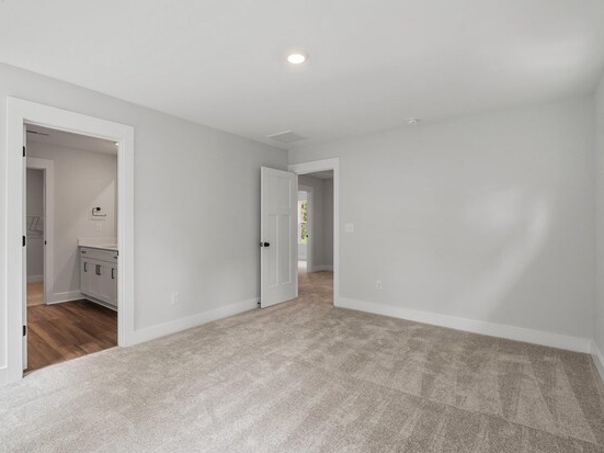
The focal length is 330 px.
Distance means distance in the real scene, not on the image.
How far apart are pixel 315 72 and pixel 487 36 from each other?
3.83 ft

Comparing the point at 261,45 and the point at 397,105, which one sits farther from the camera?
the point at 397,105

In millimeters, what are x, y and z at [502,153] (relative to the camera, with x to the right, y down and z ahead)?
(2096, -770, 3535)

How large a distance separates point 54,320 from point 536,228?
554 centimetres

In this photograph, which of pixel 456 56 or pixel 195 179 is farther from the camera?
pixel 195 179

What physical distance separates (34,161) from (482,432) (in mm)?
5933

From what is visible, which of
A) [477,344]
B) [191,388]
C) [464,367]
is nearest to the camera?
[191,388]

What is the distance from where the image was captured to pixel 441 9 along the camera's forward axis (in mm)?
1853

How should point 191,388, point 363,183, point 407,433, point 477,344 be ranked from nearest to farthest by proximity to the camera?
point 407,433 < point 191,388 < point 477,344 < point 363,183

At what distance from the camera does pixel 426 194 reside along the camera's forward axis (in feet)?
13.2

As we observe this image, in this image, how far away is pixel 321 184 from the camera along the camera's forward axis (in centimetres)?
869

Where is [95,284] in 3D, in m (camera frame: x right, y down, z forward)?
(-3.03, 0.85, 4.63)

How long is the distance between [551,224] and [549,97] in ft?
3.95

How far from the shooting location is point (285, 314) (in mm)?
4295

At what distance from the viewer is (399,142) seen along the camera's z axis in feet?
13.8

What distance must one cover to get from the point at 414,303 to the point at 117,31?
397 cm

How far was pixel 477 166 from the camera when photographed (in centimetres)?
369

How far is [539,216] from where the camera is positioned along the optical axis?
3.35 metres

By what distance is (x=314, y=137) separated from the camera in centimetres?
457

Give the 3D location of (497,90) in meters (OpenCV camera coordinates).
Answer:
(1.74, -1.21, 3.01)

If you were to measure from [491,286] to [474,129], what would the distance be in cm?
172

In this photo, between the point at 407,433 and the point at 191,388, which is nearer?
the point at 407,433

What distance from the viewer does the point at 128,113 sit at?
3146 mm
